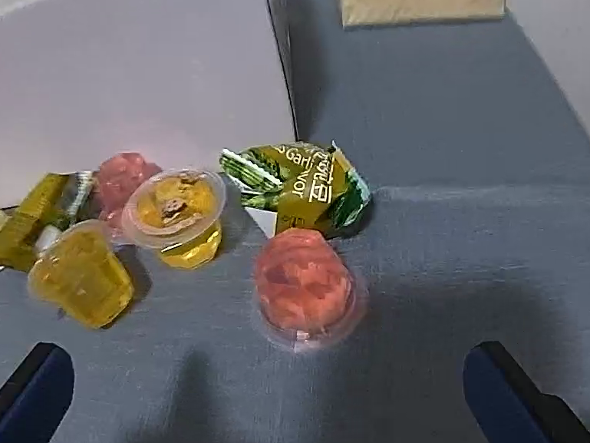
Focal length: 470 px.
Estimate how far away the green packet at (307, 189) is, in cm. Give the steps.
True size ≈ 5.6 cm
Opposite edges: (239, 189), (369, 189)
Apparent size = 369 − 239 = 130 px
Distance = focal length × true size / apparent size = 470 × 5.6 / 130 = 20.2 cm
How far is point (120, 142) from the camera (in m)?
0.234
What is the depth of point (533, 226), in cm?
18.9
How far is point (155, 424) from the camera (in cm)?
16.2
